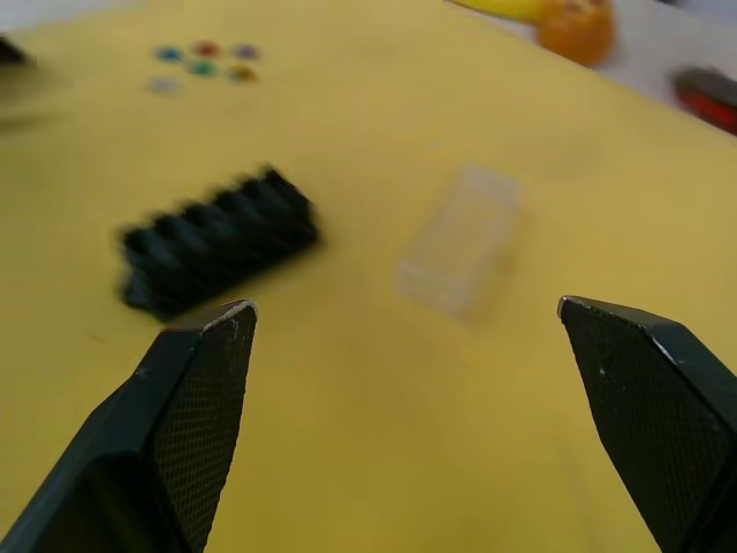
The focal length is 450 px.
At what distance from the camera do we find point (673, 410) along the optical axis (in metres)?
0.066

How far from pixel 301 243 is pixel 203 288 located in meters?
0.054

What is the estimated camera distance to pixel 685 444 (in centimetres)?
6.3

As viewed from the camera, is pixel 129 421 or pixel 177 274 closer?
pixel 129 421

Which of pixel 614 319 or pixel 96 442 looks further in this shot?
pixel 614 319

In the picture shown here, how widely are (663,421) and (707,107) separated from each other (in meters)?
0.436

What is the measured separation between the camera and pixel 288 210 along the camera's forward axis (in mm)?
229

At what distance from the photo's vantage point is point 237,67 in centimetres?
38.6

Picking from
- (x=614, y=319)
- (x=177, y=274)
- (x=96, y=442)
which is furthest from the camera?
(x=177, y=274)

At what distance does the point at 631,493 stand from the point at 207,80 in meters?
0.392

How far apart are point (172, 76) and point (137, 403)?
1.250 ft

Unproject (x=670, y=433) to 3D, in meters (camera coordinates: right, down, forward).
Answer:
(0.045, 0.024, 0.066)

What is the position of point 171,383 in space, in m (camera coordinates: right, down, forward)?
(-0.027, 0.016, 0.063)

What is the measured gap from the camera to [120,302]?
0.228 m

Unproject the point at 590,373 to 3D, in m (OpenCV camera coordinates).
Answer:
(0.045, 0.021, 0.092)

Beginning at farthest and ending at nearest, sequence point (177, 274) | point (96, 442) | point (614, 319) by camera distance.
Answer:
point (177, 274)
point (614, 319)
point (96, 442)

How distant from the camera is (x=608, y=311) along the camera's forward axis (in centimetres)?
8.5

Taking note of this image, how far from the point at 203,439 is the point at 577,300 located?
7.9 cm

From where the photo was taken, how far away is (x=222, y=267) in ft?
0.700

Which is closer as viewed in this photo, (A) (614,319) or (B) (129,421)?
(B) (129,421)

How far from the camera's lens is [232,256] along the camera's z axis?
216 mm

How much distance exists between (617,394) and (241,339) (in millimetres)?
73

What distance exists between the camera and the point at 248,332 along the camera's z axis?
100mm
